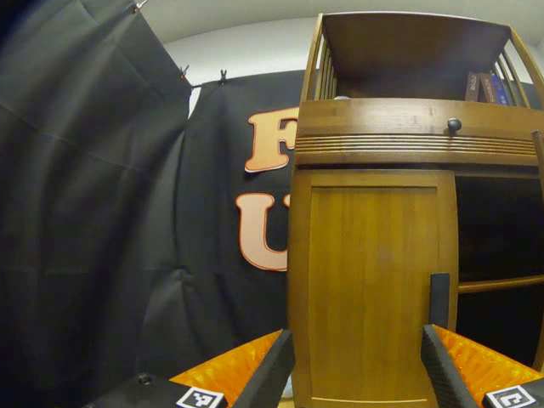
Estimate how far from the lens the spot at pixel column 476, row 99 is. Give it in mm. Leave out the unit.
527
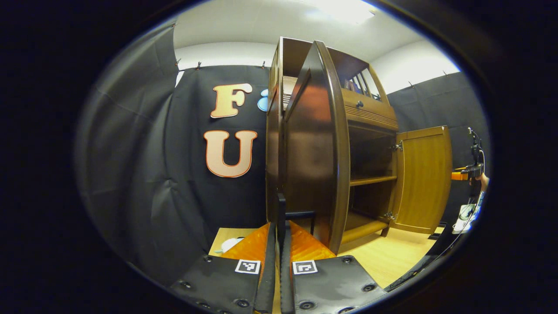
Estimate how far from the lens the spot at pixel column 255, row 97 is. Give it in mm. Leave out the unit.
826
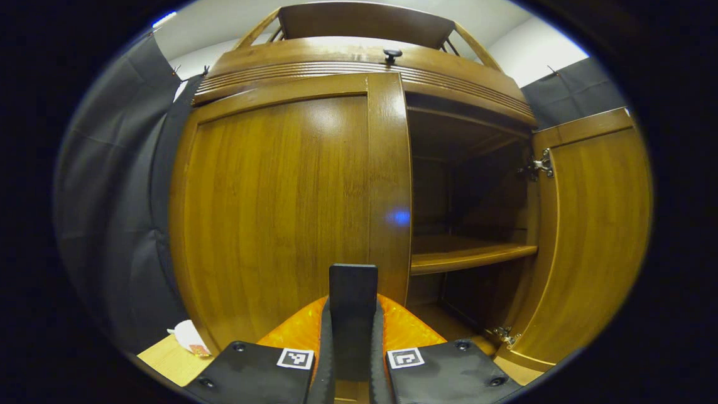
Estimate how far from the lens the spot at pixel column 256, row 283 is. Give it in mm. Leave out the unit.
172
